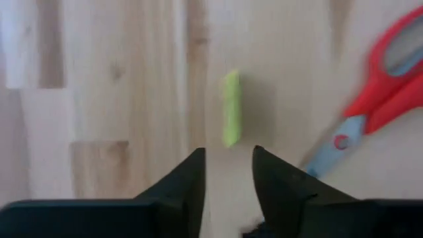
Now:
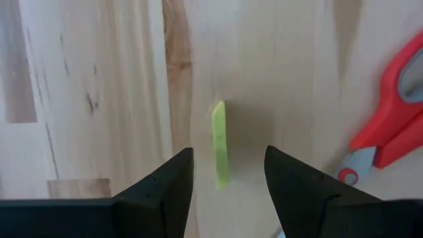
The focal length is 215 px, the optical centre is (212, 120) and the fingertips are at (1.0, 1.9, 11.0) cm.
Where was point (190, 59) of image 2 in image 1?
[207, 36]
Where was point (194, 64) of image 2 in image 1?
[210, 41]
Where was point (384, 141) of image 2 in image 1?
[373, 108]
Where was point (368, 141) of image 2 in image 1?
[358, 110]
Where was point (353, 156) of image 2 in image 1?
[345, 124]
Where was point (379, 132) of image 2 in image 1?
[368, 101]
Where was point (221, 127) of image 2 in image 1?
[230, 93]
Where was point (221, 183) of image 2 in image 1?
[230, 142]
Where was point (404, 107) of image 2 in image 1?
[390, 80]
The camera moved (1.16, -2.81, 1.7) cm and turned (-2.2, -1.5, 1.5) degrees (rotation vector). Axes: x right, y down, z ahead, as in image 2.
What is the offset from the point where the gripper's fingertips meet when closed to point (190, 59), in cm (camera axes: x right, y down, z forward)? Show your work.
Same point in image 1: (207, 36)
Lens distortion: small
Corrected for the turn = (207, 36) rotated by (2.2, 1.5, -1.5) degrees = (210, 26)
Parallax in y = 26 - 59 = -33 px
Pixels from centre = 26 - 120 = -94 px
Depth = (focal length * move down - pixels from centre * move ahead) / parallax = (215 * (-2.81) - (-94) * 1.7) / (-33) = (-604.15 - (-159.8)) / (-33) = -444.35 / (-33) = 13.5 cm
Right of the camera = (x - centre x) * depth / focal length = (190 - 212) * 13.5 / 215 = -1.4 cm
Down from the camera = (y - centre y) * depth / focal length = (59 - 120) * 13.5 / 215 = -3.8 cm
From the fingertips = (right, down, depth) - fingertips = (-1.4, -3.8, 13.5) - (1.0, 1.9, 11.0) = (-2.4, -5.7, 2.5) cm
If I closed now, would that point be between the fingertips? no
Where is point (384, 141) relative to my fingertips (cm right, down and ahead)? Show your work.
Same point in image 1: (373, 108)
Lens distortion: small
Corrected for the turn = (373, 108) rotated by (2.2, 1.5, -1.5) degrees = (382, 95)
Parallax in y = 95 - 141 = -46 px
Pixels from centre = 95 - 120 = -25 px
Depth = (focal length * move down - pixels from centre * move ahead) / parallax = (215 * (-2.81) - (-25) * 1.7) / (-46) = (-604.15 - (-42.5)) / (-46) = -561.65 / (-46) = 12.2 cm
Right of the camera = (x - centre x) * depth / focal length = (384 - 212) * 12.2 / 215 = 9.8 cm
Down from the camera = (y - centre y) * depth / focal length = (141 - 120) * 12.2 / 215 = 1.2 cm
From the fingertips = (right, down, depth) - fingertips = (9.8, 1.2, 12.2) - (1.0, 1.9, 11.0) = (8.8, -0.7, 1.2) cm
If I closed now, would that point be between the fingertips? no
